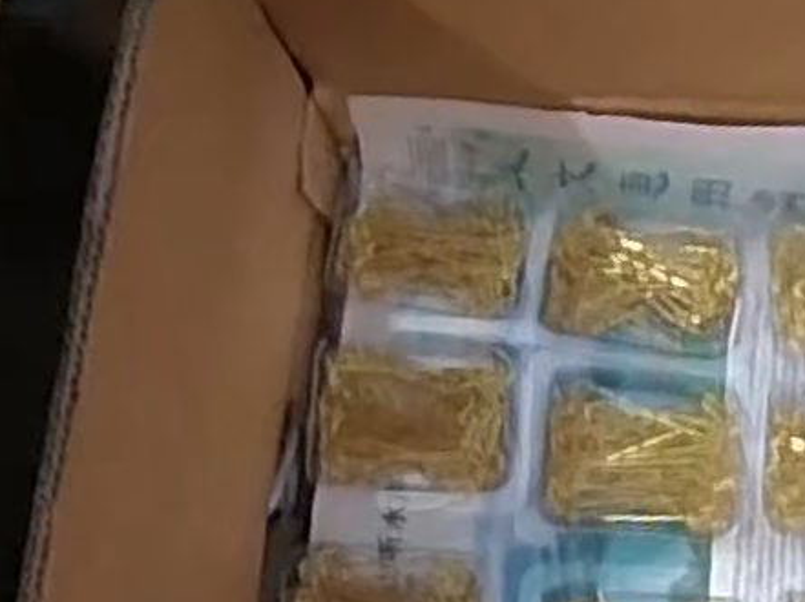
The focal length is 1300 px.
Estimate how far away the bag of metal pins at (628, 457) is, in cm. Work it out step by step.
Edge pixels: (544, 457), (737, 457)
Real size ~ 7.2 cm
Size in the image = 737 - 544 = 193 px
Depth = focal length * real size / size in the image = 1300 * 7.2 / 193 = 48.5 cm
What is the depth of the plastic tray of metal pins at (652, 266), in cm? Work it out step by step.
Edge pixels: (548, 268), (736, 287)
Real size ~ 7.4 cm
Size in the image = sqrt((736 - 548)**2 + (287 - 268)**2) = 189 px
Depth = focal length * real size / size in the image = 1300 * 7.4 / 189 = 50.9 cm
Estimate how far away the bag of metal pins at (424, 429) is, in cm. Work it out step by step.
Edge pixels: (317, 420), (507, 420)
Real size ~ 7.2 cm
Size in the image = 507 - 317 = 190 px
Depth = focal length * real size / size in the image = 1300 * 7.2 / 190 = 49.3 cm
